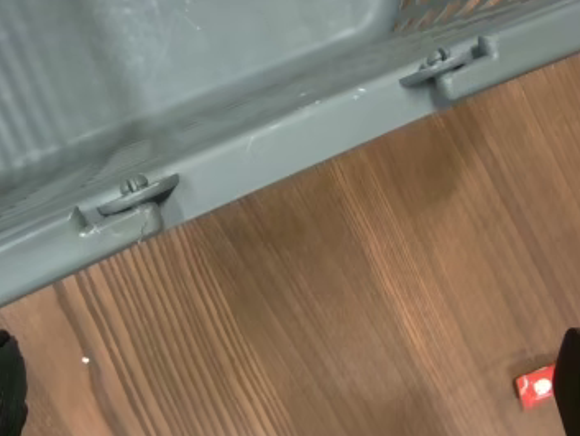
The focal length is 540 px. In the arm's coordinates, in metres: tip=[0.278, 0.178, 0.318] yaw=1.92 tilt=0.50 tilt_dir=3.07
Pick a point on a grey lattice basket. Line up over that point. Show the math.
Grey lattice basket: pixel (255, 155)
Where the gripper would land: (197, 211)
Error right in the image ≈ 0.004 m
Error up in the image ≈ 0.038 m
Image right, in the arm's axes = (cos(yaw), sin(yaw)) = (cos(1.92), sin(1.92)) = (-0.342, 0.940)
Image up, in the arm's axes = (-sin(yaw), cos(yaw)) = (-0.940, -0.342)
Move = error right × image right + error up × image up = 0.004 × (-0.342, 0.940) + 0.038 × (-0.940, -0.342) = (-0.037, -0.009) m
Target = tip + move = (0.278, 0.178) + (-0.037, -0.009) = (0.241, 0.169) m
Length of the move = √((-0.037)² + (-0.009)²) = 0.038 m
Lined up before moving (within 0.02 m)? 0.038 ≥ 0.02, so no
